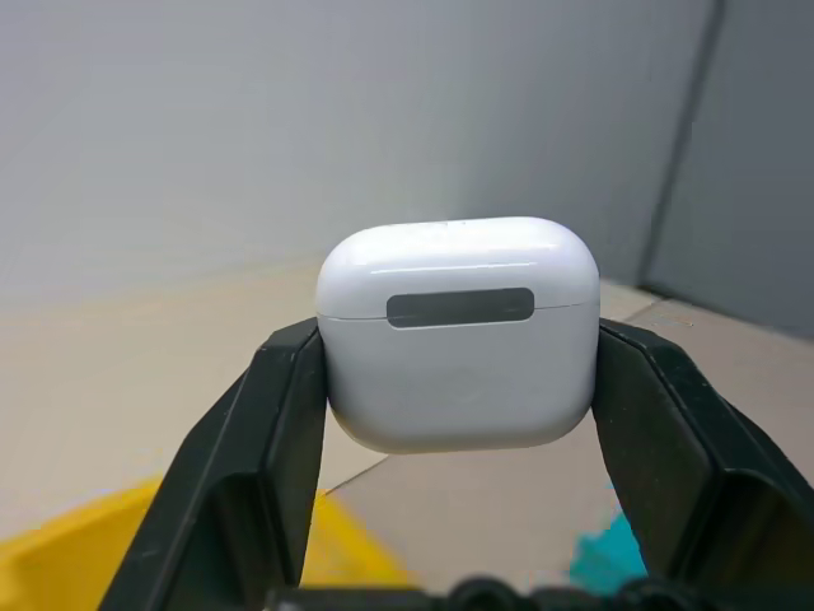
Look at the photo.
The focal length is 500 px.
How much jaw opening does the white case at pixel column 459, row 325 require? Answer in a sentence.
A grasp on the white case at pixel column 459, row 325 requires a jaw opening of about 4.6 centimetres.
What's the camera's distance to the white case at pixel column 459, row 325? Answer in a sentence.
The distance between the lens and the white case at pixel column 459, row 325 is 8.4 centimetres.
